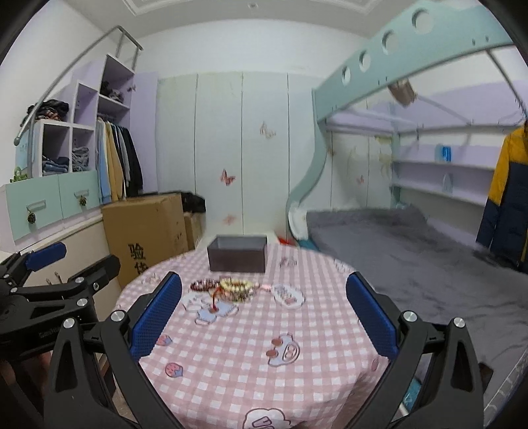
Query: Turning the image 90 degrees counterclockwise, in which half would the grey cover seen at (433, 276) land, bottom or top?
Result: Top
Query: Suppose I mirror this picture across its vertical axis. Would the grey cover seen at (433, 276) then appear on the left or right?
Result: Left
